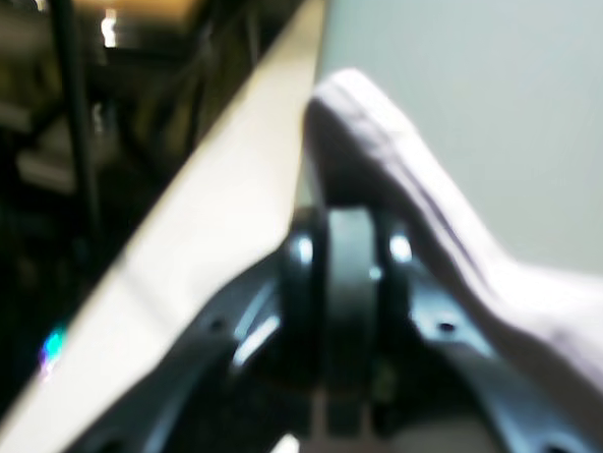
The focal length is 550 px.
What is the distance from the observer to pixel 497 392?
0.068 metres

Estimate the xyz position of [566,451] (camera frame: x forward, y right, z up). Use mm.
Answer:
(59, 30, -26)

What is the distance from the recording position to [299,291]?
99 millimetres

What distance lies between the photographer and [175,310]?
594 mm

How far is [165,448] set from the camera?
0.062 metres

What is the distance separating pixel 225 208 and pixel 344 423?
61.9 centimetres

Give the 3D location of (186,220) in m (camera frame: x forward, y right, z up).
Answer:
(0.689, -0.139, 0.006)

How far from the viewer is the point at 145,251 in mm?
649

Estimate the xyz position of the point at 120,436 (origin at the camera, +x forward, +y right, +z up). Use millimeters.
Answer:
(63, -21, -24)

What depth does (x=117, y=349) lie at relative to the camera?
55.8cm

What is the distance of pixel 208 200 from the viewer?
71.7cm

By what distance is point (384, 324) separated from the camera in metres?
0.097

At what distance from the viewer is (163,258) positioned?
646 mm
